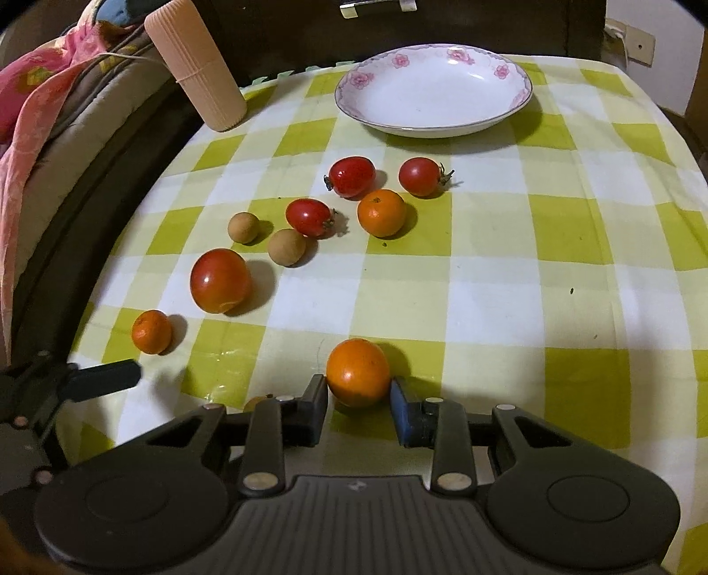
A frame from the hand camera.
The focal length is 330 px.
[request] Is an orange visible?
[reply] yes
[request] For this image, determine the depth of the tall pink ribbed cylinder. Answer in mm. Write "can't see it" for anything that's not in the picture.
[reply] approx. 252 mm
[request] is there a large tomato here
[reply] yes
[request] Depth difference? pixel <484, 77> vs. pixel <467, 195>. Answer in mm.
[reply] approx. 42 mm
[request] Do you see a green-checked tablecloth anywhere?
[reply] yes
